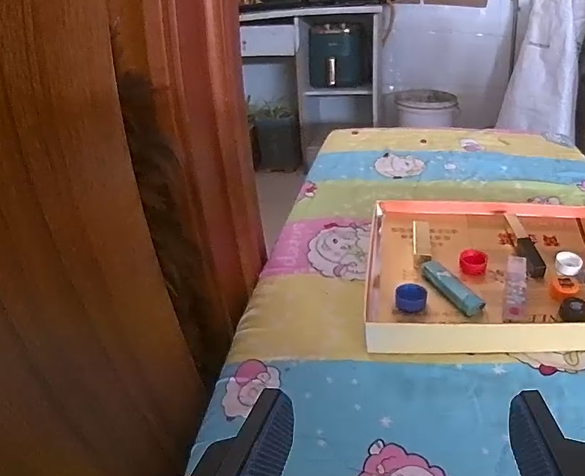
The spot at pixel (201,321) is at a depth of 42 cm.
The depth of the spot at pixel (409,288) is 43 cm.
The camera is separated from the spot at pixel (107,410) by 27 cm.
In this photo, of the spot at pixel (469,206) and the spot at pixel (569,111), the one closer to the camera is the spot at pixel (469,206).
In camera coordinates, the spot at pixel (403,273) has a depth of 47 cm.
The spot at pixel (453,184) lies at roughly 65 cm from the camera.
